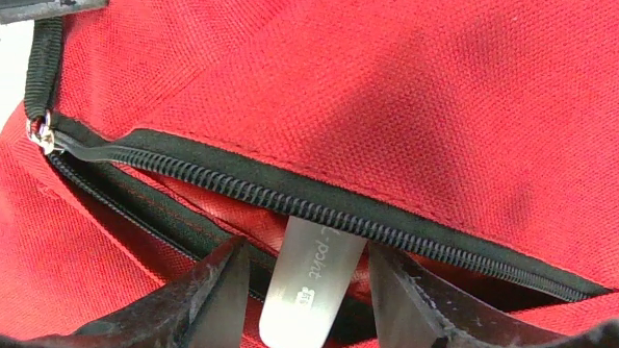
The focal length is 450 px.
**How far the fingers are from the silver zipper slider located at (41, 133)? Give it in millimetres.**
Roughly 94 mm

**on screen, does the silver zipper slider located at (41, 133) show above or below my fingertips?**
Above

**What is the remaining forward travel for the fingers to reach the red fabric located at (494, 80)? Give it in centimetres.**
Roughly 0.8 cm

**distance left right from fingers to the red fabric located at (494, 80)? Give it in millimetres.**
Right by 45 mm

